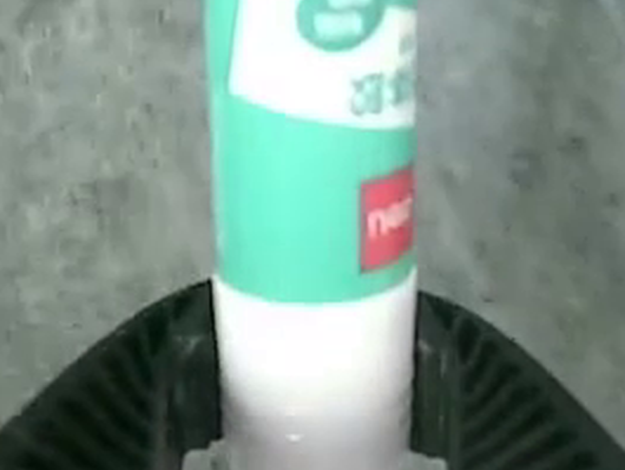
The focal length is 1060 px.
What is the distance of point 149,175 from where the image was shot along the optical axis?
0.20 m

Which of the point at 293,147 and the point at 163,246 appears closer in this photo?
the point at 293,147

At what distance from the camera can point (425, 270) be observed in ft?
0.69

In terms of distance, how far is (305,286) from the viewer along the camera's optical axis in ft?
0.37

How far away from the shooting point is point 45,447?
102 mm

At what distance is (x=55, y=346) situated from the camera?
0.21 meters

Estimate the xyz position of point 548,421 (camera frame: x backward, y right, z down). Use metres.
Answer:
(-0.108, 0.024, 0.019)

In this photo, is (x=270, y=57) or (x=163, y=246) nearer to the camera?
(x=270, y=57)

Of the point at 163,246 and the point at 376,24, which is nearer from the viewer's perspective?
the point at 376,24

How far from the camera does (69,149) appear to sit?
0.20 metres

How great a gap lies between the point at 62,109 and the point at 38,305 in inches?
1.50

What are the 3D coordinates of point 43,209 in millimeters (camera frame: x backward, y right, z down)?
(-202, -50, -5)

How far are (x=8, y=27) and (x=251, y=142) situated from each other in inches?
3.95

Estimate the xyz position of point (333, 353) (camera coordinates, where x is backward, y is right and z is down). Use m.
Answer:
(-0.117, 0.002, 0.013)

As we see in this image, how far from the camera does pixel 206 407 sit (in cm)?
12.2

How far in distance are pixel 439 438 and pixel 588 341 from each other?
0.335 ft

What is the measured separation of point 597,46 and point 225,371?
11.3 centimetres

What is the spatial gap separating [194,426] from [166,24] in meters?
0.10

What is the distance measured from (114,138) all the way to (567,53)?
0.286 ft

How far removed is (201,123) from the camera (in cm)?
19.9

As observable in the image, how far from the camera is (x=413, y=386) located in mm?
128
